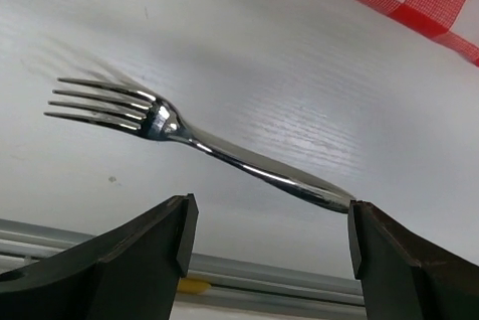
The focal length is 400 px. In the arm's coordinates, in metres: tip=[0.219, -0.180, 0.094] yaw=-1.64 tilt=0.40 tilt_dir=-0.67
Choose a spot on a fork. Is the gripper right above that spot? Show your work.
Fork: at (196, 140)
Spot straight below the gripper: (240, 115)
Error right in the image ≈ -0.026 m
Error up in the image ≈ -0.013 m
Image right, in the arm's axes = (cos(yaw), sin(yaw)) = (cos(-1.64), sin(-1.64)) = (-0.069, -0.998)
Image up, in the arm's axes = (-sin(yaw), cos(yaw)) = (0.998, -0.069)
Move = error right × image right + error up × image up = -0.026 × (-0.069, -0.998) + (-0.013) × (0.998, -0.069) = (-0.011, 0.027) m
Goal = tip + move = (0.219, -0.180) + (-0.011, 0.027) = (0.208, -0.153) m
Length of the move = √((-0.011)² + 0.027²) = 0.029 m
Lined up (within 0.02 m)? 0.029 ≥ 0.02, so no
